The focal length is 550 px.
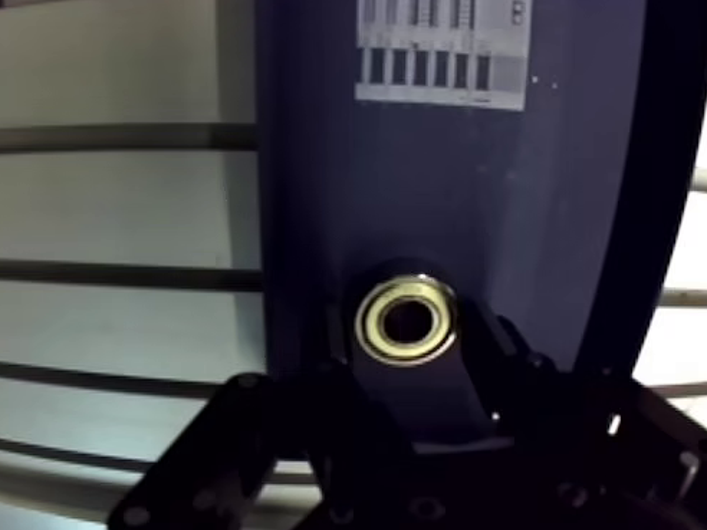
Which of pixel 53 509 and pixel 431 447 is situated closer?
pixel 431 447

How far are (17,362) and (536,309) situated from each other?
0.206 metres

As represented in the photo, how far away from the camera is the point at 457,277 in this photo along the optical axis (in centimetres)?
18.0

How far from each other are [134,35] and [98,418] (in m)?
0.157

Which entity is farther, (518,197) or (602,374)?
(518,197)

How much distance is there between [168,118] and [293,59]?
43 mm

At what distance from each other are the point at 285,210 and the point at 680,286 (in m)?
0.159

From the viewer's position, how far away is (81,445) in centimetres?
21.9

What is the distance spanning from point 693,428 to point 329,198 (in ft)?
0.391

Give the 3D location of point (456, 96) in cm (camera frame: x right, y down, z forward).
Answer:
(3.0, -4.8, 15.2)

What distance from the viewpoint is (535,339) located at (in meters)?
0.194

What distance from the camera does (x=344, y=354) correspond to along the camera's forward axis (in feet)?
0.473

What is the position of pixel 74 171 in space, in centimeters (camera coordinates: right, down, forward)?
(-9.1, -3.1, 16.3)

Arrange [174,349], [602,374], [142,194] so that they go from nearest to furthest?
1. [602,374]
2. [142,194]
3. [174,349]

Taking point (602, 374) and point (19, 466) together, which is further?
point (19, 466)

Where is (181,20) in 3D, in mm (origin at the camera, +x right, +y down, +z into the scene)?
(-49, -71, 144)

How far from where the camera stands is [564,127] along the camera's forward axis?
6.21 inches

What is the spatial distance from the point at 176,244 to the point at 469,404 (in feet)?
0.399

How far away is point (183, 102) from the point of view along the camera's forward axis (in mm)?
155

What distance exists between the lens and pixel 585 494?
8.2 centimetres

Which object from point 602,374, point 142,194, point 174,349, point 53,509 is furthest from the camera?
point 53,509

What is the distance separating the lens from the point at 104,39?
0.144m

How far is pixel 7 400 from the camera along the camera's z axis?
207mm
